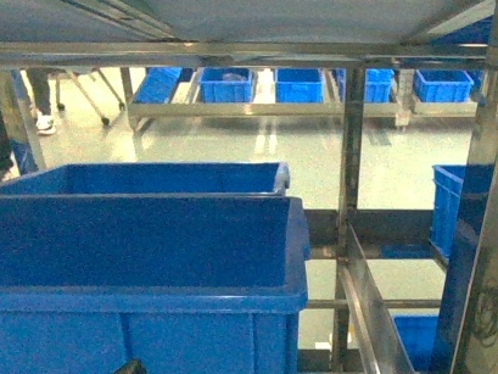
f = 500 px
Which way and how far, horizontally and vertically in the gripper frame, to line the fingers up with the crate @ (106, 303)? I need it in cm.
15.5 to the left / 14.0 down
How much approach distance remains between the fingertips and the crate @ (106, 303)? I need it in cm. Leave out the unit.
21.2
